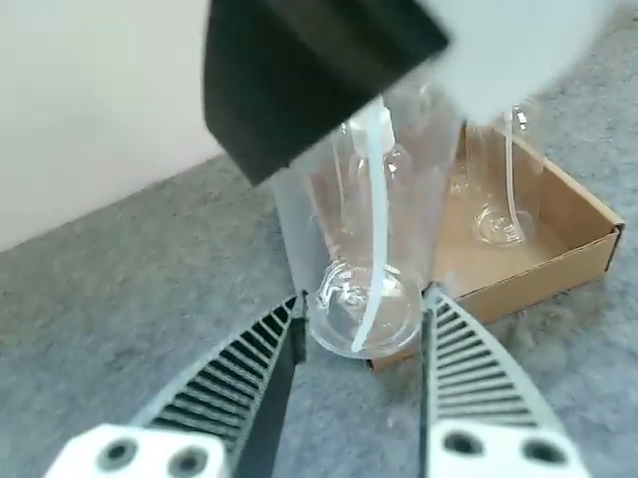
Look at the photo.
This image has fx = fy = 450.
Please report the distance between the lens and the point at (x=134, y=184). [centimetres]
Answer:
45.5 cm
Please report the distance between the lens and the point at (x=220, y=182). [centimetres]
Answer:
43.5 cm
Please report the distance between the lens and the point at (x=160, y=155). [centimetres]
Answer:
44.7 cm
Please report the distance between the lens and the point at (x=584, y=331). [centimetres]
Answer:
24.5 cm
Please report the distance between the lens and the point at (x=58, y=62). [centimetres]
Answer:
37.2 cm
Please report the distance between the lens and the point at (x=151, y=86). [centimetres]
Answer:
40.6 cm
